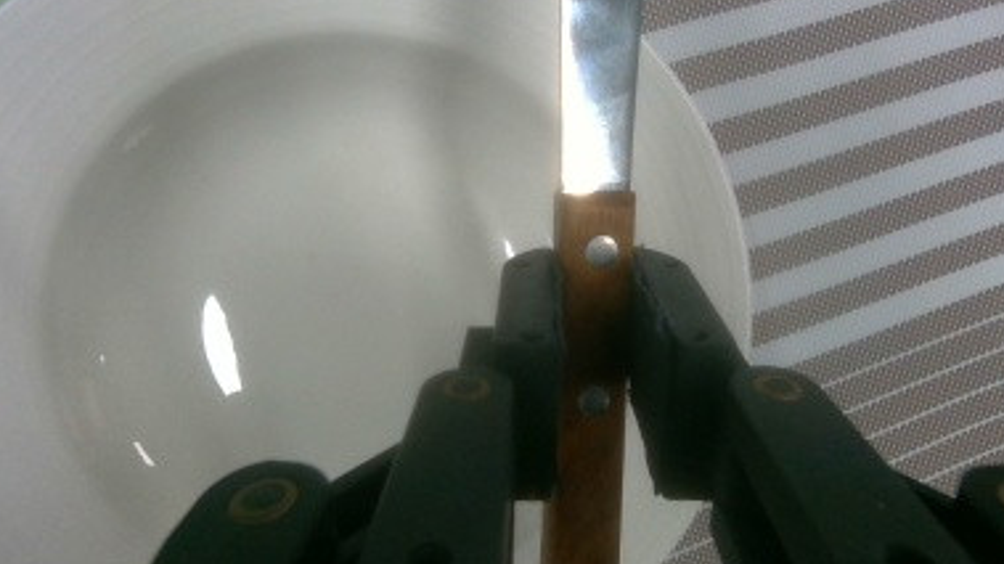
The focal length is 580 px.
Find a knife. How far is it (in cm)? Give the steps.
Position in the image: (597, 451)
Edges: (557, 255), (631, 258)
Size in the image = √((631 − 557)² + (258 − 255)²) = 74 px
Real size ≈ 1.1 cm
Distance from the camera = focal length × real size ÷ size in the image = 580 × 1.1 ÷ 74 = 8.6 cm
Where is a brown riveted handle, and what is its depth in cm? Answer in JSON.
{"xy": [592, 215], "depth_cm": 8.7}
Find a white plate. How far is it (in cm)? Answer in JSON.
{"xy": [268, 101], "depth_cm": 15.2}
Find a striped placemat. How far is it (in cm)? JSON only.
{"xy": [854, 51], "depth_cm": 20.7}
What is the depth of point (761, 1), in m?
0.199
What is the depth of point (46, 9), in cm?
12.6
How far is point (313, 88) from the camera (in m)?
0.154
